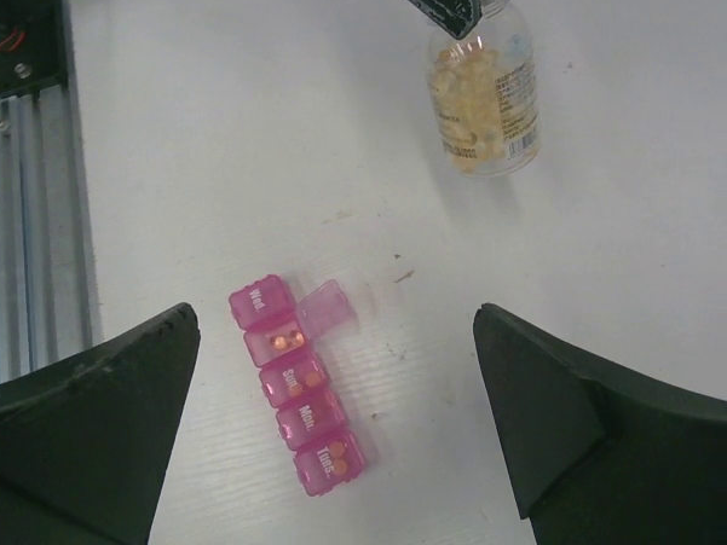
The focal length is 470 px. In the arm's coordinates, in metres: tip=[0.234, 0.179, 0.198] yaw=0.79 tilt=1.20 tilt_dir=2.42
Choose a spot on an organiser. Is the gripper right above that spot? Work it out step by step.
Organiser: at (298, 388)
Where the gripper would land: (377, 366)
Offset right in the picture ≈ -0.050 m
Offset up in the picture ≈ -0.015 m
Picture right, in the arm's axes = (cos(yaw), sin(yaw)) = (cos(0.79), sin(0.79)) = (0.704, 0.710)
Picture up, in the arm's axes = (-sin(yaw), cos(yaw)) = (-0.710, 0.704)
Move = offset right * picture right + offset up * picture up = -0.050 * (0.704, 0.710) + (-0.015) * (-0.710, 0.704) = (-0.025, -0.046) m
New position = tip + move = (0.234, 0.179) + (-0.025, -0.046) = (0.209, 0.133) m
Length of the move = sqrt((-0.025)^2 + (-0.046)^2) = 0.052 m
Lined up (within 0.02 m)? 0.052 >= 0.02, so no
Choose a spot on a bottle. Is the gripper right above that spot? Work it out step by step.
Bottle: at (485, 98)
Where the gripper would land: (377, 366)
Offset right in the picture ≈ 0.063 m
Offset up in the picture ≈ 0.110 m
Picture right, in the arm's axes = (cos(yaw), sin(yaw)) = (cos(0.79), sin(0.79)) = (0.704, 0.710)
Picture up, in the arm's axes = (-sin(yaw), cos(yaw)) = (-0.710, 0.704)
Move = offset right * picture right + offset up * picture up = 0.063 * (0.704, 0.710) + 0.110 * (-0.710, 0.704) = (-0.034, 0.122) m
New position = tip + move = (0.234, 0.179) + (-0.034, 0.122) = (0.200, 0.301) m
Length of the move = sqrt((-0.034)^2 + 0.122^2) = 0.127 m
Lined up (within 0.02 m)? 0.127 >= 0.02, so no
